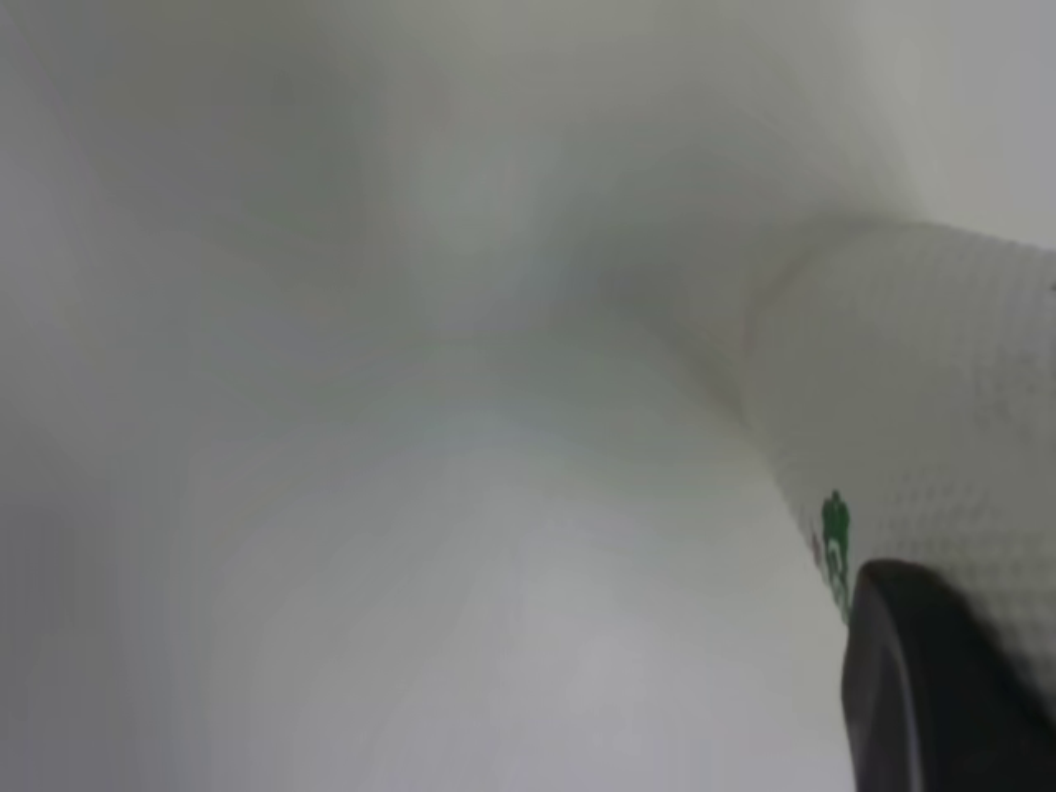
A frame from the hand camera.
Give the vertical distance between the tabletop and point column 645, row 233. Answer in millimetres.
0

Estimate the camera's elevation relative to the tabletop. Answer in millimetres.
213

